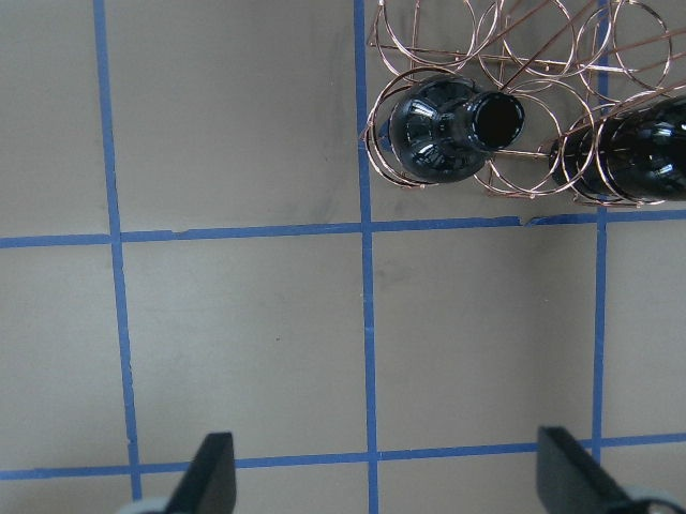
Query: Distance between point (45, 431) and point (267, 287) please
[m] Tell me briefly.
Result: The distance is about 0.271 m.
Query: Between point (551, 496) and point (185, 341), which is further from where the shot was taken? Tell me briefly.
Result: I'd go with point (185, 341).
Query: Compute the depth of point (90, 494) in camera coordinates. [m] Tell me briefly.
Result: Around 0.514 m.
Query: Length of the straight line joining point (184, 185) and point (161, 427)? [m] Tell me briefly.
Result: Close to 0.248 m.
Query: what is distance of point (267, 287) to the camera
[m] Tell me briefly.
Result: I'd estimate 0.499 m.
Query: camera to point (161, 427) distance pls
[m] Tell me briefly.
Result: I'd say 0.510 m.
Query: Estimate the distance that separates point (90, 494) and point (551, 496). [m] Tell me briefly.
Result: Estimated: 0.528 m.
